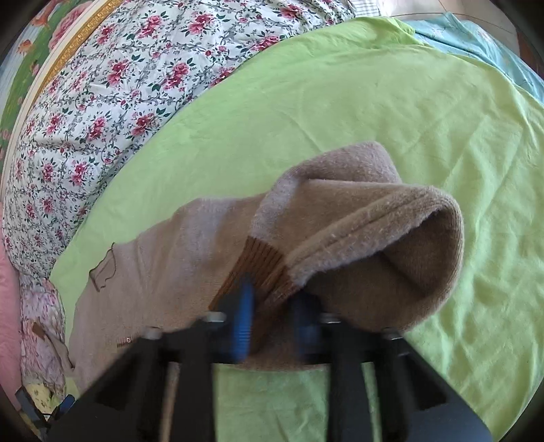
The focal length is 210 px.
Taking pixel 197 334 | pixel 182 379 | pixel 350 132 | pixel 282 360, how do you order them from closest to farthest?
1. pixel 182 379
2. pixel 197 334
3. pixel 282 360
4. pixel 350 132

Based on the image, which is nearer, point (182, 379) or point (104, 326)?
point (182, 379)

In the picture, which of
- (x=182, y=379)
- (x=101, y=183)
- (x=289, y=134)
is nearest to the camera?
(x=182, y=379)

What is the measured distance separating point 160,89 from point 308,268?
381 mm

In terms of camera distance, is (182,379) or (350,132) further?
(350,132)

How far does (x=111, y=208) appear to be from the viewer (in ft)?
1.145

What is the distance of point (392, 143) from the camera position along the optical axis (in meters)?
0.145

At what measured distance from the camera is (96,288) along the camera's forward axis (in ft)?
1.041

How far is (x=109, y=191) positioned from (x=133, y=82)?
9.01 inches

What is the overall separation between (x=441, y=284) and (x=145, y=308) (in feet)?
0.980

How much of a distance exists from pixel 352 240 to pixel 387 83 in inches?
9.26

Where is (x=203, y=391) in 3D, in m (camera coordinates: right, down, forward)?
(-0.019, 0.048, 0.042)

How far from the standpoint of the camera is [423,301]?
0.078 m

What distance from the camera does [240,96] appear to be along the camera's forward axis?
31.2 centimetres

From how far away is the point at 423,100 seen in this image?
147 mm

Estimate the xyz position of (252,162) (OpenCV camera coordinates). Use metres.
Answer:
(-0.019, -0.066, 0.224)

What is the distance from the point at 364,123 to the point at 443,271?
0.511 feet

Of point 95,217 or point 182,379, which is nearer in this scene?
point 182,379

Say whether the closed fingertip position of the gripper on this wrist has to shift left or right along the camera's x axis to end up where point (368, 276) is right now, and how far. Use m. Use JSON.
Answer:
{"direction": "right", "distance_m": 0.054}

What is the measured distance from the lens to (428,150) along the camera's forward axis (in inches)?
4.88

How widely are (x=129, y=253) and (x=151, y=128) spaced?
8.93 inches

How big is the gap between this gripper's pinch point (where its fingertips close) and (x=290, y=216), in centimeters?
4.2

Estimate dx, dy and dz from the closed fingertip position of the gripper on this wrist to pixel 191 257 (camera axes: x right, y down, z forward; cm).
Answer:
(-7.3, -0.4, 5.3)

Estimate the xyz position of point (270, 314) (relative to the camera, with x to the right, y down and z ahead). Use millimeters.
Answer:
(0, 49, 102)

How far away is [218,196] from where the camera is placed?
0.743ft

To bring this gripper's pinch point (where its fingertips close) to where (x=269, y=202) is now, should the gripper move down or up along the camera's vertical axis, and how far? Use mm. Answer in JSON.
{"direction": "up", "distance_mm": 49}

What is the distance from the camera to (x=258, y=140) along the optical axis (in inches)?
9.44
